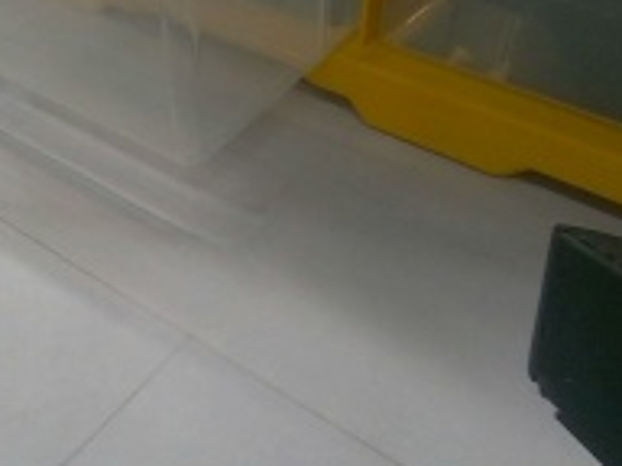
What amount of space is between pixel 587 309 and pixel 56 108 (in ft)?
0.730

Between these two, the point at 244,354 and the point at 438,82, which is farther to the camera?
the point at 438,82

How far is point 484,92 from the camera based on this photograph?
23.8cm

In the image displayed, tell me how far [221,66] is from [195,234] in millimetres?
58

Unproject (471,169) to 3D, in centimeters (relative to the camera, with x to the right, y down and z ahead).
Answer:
(5.3, -2.2, 25.2)

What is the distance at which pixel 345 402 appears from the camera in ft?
0.604

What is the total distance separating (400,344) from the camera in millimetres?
199

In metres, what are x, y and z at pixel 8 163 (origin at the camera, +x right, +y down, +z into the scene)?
(-0.109, -0.025, 0.239)

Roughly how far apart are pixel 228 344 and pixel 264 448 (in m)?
0.032

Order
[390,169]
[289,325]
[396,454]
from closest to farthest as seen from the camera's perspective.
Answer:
[396,454]
[289,325]
[390,169]

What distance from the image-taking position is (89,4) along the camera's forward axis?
0.586 feet

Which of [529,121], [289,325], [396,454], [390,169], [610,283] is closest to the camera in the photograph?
[610,283]

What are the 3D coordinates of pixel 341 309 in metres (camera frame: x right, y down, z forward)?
(0.008, 0.022, 0.206)

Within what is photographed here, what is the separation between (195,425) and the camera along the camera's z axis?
17.5 centimetres

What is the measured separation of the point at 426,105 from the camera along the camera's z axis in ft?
0.797

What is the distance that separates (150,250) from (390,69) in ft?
0.331

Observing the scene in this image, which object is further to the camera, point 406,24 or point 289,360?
point 406,24

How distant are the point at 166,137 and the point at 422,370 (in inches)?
3.72

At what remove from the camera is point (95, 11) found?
0.178 metres

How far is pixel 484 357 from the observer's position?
7.82 inches

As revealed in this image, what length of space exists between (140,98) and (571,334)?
13.6 centimetres

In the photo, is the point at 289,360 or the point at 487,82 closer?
the point at 289,360

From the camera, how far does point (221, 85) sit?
0.629 ft
